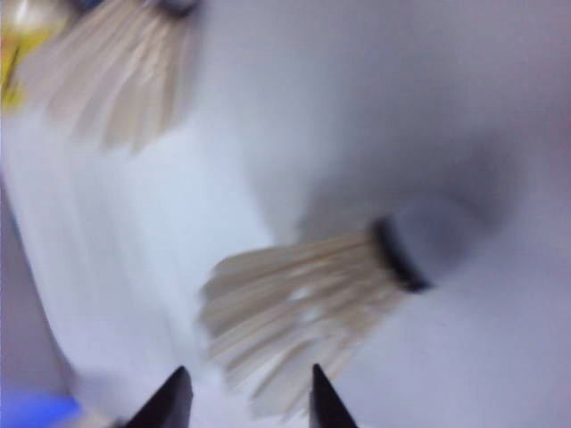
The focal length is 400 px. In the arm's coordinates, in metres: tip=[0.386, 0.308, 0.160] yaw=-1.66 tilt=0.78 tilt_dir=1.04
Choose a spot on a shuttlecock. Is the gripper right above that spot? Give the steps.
Shuttlecock: pixel (103, 78)
Where the gripper would land: (398, 283)
Offset right in the picture ≈ -0.119 m
Offset up in the picture ≈ 0.072 m
Picture right, in the arm's axes = (cos(yaw), sin(yaw)) = (cos(-1.66), sin(-1.66)) = (-0.089, -0.996)
Picture up, in the arm's axes = (-sin(yaw), cos(yaw)) = (0.996, -0.089)
Move = offset right * picture right + offset up * picture up = -0.119 * (-0.089, -0.996) + 0.072 * (0.996, -0.089) = (0.082, 0.112) m
Target = tip + move = (0.386, 0.308) + (0.082, 0.112) = (0.468, 0.420) m
Distance to move = sqrt(0.082^2 + 0.112^2) = 0.139 m
Lined up (within 0.02 m)? 0.139 >= 0.02, so no
